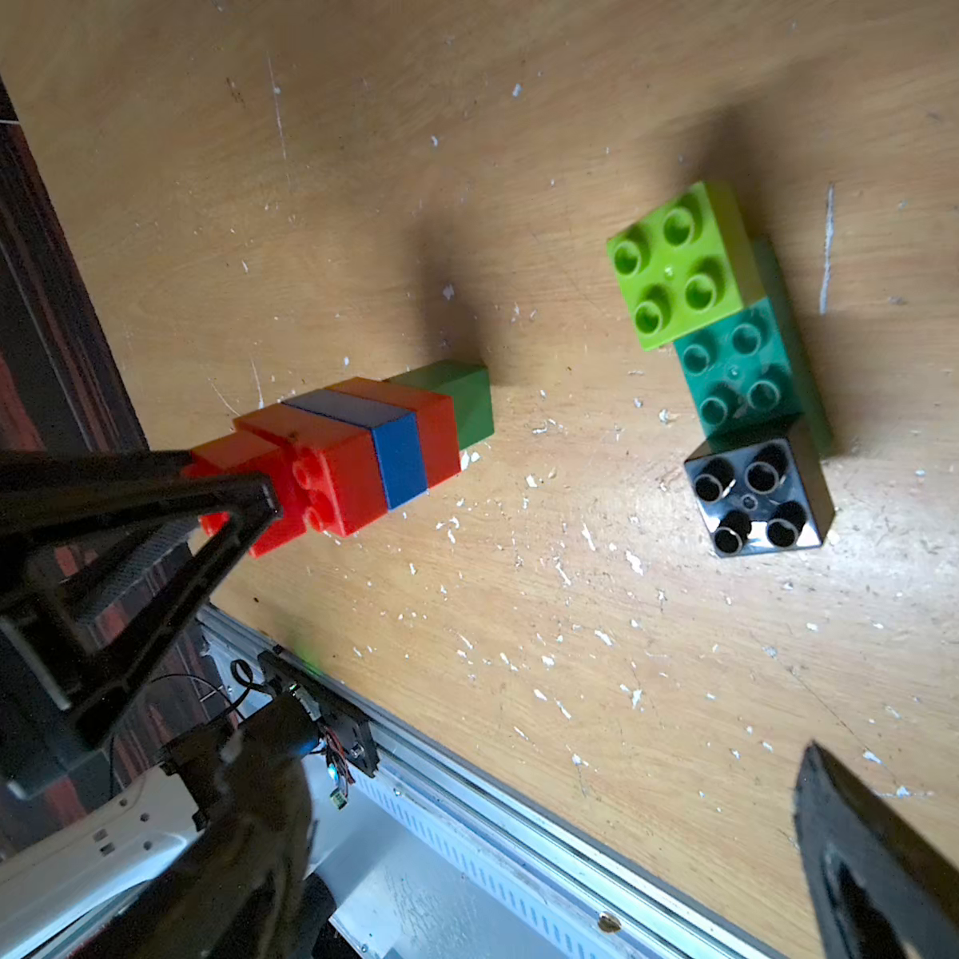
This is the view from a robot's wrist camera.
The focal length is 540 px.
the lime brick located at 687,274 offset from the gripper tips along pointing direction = 0.09 metres
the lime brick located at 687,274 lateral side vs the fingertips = right
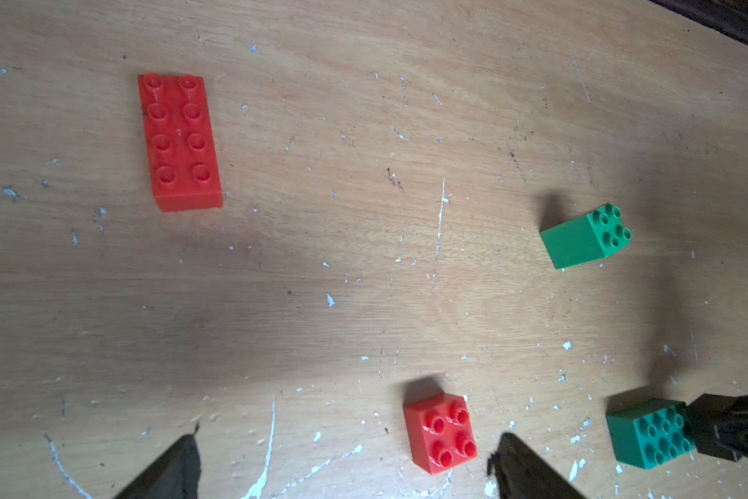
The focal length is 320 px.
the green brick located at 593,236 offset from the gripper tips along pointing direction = 0.15 metres
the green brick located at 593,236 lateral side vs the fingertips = right
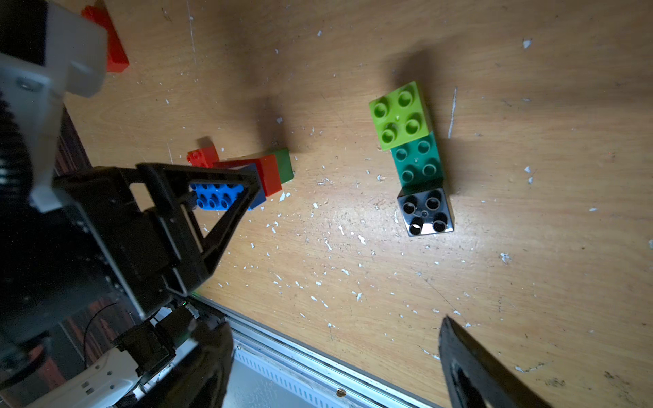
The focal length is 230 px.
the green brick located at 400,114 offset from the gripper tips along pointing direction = 0.09 metres
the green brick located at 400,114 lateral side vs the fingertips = right
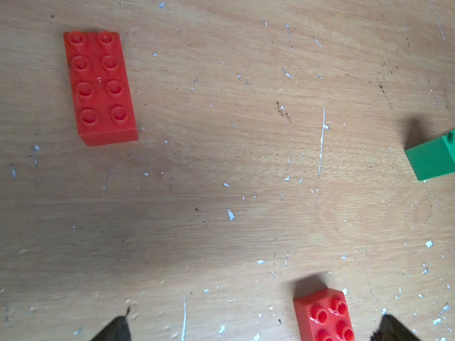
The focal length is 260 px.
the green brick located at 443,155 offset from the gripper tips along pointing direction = 0.15 metres
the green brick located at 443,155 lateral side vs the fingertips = right
